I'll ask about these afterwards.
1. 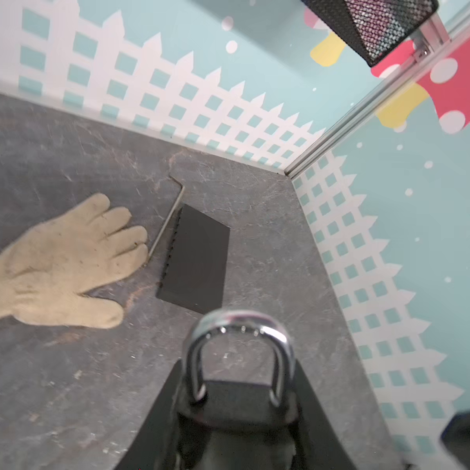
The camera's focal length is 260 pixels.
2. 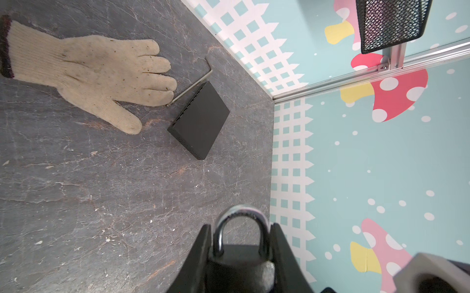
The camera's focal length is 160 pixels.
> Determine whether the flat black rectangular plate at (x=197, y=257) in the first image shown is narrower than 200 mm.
yes
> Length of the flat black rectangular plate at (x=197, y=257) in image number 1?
160 mm
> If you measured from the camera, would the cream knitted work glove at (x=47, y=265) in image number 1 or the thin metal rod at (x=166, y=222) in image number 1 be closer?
the cream knitted work glove
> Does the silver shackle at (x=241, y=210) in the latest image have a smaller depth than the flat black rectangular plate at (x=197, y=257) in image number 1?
yes
